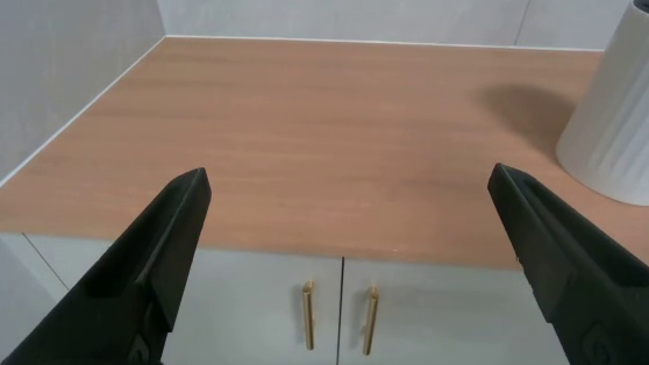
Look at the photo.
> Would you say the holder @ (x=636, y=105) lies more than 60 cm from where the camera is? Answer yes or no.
No.
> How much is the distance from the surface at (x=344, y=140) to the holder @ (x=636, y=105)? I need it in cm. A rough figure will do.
They're about 33 cm apart.
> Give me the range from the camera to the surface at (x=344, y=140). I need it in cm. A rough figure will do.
It's about 52 cm away.
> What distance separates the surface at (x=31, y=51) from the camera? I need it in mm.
Its depth is about 501 mm.
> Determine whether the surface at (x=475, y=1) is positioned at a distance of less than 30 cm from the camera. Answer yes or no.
No.
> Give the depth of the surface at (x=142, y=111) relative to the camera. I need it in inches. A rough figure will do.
Its depth is about 23 in.
